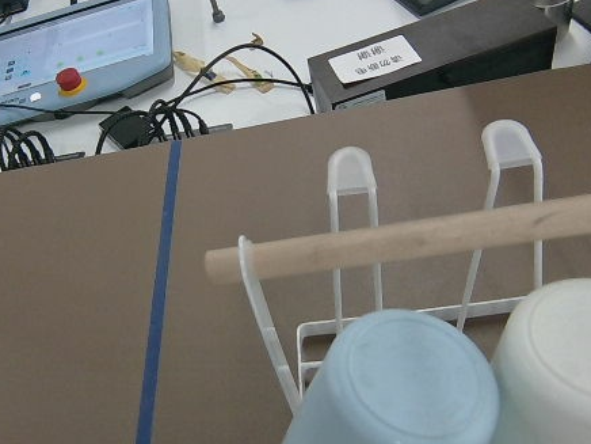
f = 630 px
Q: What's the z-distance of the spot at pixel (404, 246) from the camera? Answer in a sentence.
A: Along the camera's viewing axis, the spot at pixel (404, 246) is 22.6 centimeters out.
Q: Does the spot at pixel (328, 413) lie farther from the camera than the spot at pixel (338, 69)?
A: nope
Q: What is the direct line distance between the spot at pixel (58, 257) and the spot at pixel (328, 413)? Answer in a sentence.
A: The spot at pixel (58, 257) and the spot at pixel (328, 413) are 34.2 centimeters apart.
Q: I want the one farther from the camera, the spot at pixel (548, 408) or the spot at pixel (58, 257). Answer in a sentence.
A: Ranking the spot at pixel (548, 408) and the spot at pixel (58, 257) by depth, the farther comes out as the spot at pixel (58, 257).
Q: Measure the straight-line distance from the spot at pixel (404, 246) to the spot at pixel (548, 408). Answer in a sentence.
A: The 3D distance between the spot at pixel (404, 246) and the spot at pixel (548, 408) comes to 6.7 centimeters.
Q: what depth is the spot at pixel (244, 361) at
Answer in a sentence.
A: The estimated depth of the spot at pixel (244, 361) from the camera is 40.2 centimeters.
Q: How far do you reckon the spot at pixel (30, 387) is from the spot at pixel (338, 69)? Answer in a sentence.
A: The spot at pixel (338, 69) lies at a distance from the spot at pixel (30, 387) of about 40.3 centimeters.
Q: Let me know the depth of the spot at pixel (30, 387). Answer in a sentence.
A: The camera sees the spot at pixel (30, 387) at a depth of 41.6 centimeters.
